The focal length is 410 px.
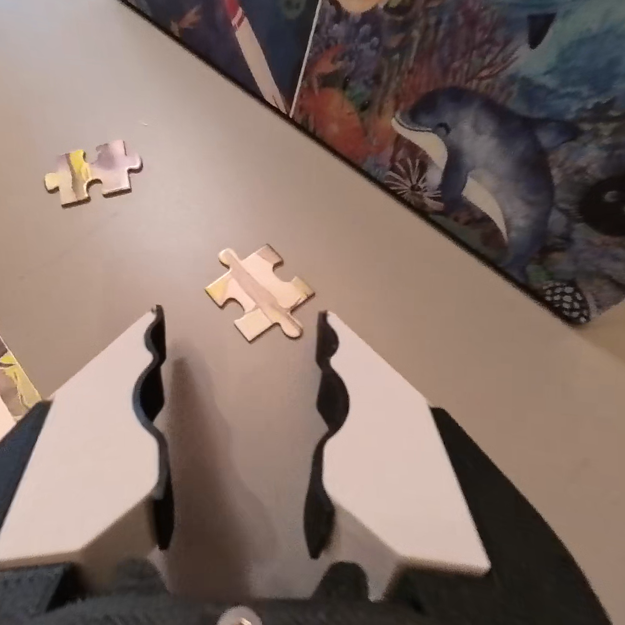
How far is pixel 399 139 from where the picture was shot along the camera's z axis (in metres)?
0.180

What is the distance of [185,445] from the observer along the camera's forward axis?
0.465 feet

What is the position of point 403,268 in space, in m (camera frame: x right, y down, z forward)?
(0.033, -0.016, 0.181)

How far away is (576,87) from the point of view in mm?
140

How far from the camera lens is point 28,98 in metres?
0.206

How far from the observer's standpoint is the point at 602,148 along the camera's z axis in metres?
0.144

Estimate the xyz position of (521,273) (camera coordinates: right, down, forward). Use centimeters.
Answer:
(7.5, -1.2, 17.5)

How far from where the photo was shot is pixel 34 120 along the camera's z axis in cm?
20.0

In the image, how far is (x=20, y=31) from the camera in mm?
227

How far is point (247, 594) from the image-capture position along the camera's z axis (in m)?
0.125

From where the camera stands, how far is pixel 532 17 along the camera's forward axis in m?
0.139

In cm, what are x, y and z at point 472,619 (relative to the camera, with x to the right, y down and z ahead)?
(2.0, 4.2, 5.6)
